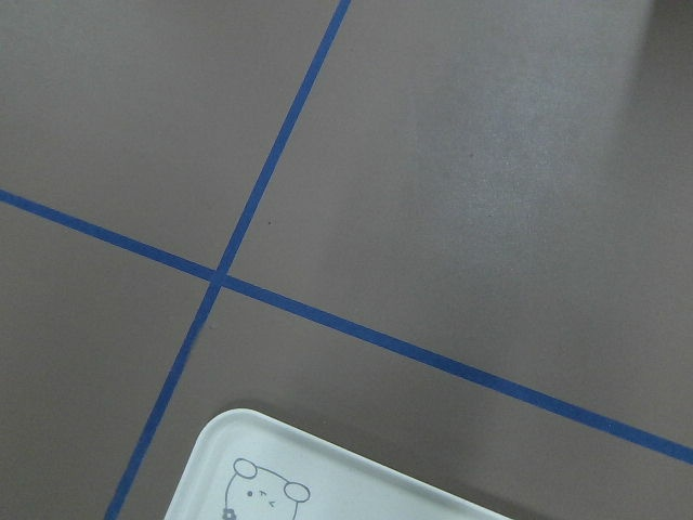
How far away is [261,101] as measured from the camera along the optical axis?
44.1 cm

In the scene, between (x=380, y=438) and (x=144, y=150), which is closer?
(x=380, y=438)

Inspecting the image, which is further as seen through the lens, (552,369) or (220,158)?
(220,158)

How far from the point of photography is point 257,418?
0.369 m

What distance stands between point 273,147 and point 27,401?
28.6 centimetres

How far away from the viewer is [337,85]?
43.6 cm

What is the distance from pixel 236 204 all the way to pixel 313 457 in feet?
0.688

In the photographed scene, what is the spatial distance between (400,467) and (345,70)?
0.327 meters

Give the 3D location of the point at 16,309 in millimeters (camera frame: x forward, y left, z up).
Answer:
(418, 277, -43)

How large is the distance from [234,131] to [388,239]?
167 millimetres

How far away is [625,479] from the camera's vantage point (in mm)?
338

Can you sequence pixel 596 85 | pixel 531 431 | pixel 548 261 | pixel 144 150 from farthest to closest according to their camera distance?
1. pixel 144 150
2. pixel 596 85
3. pixel 548 261
4. pixel 531 431

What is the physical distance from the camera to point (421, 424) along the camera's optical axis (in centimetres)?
36.1

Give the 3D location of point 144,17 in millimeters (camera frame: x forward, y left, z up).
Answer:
(477, 194, 230)

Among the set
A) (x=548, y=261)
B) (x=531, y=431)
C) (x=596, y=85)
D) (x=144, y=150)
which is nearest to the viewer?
(x=531, y=431)

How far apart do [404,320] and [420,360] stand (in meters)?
0.032

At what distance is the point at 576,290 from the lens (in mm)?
372

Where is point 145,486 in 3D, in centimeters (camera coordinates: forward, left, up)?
(37.2, 15.0, -17.1)

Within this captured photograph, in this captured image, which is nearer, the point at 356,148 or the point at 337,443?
the point at 337,443

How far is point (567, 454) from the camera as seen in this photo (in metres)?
0.346

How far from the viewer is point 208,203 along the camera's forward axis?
0.423m

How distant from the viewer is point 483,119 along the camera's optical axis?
1.355ft

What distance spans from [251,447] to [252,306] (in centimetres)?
10.6
